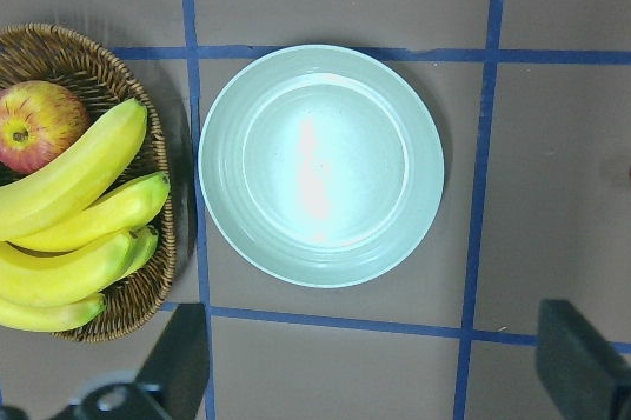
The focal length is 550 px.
Tell me the sideways offset of the plate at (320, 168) relative to the end effector.
A) left 27 mm B) right 27 mm

A) left 27 mm

What move in the plane at right angles to the fingers makes the tool tip face the basket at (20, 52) head-on?
A) left 274 mm, up 81 mm B) right 274 mm, down 81 mm C) right 274 mm, up 81 mm D) left 274 mm, down 81 mm

A) left 274 mm, up 81 mm

If the gripper moves 100 mm in the direction it points, is it still short of the plate, or not?
A) No B) Yes

B) Yes

What is the depth gap between the gripper fingertips and the basket, along the approach direction only?
A) 785 mm B) 492 mm C) 308 mm

C) 308 mm

